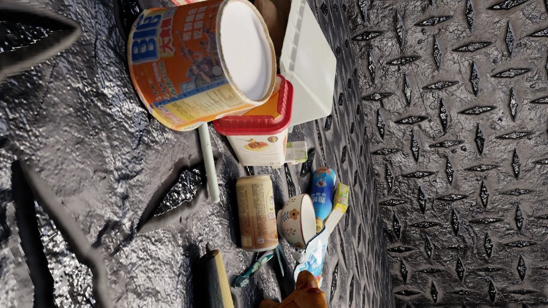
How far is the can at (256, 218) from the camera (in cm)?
62.2
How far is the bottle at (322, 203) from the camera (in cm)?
103.2
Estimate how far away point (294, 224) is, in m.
0.770
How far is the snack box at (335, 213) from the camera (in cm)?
106.5
